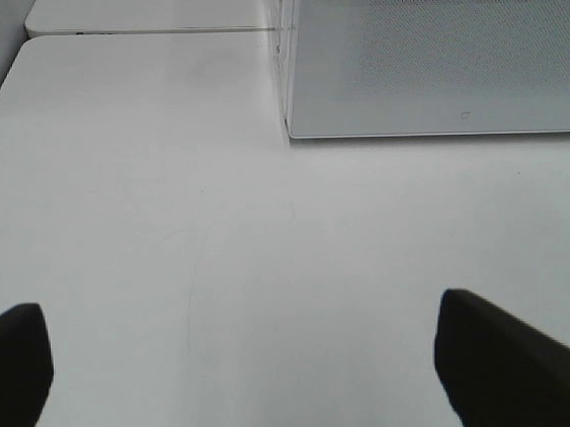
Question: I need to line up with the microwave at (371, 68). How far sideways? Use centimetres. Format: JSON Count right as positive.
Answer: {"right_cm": 12.3}

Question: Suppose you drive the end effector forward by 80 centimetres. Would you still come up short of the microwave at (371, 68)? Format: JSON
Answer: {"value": false}

